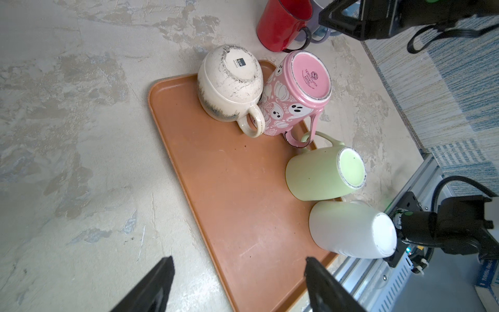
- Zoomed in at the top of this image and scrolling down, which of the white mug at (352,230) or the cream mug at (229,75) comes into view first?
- The cream mug
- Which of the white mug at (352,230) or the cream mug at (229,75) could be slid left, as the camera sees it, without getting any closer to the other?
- The cream mug
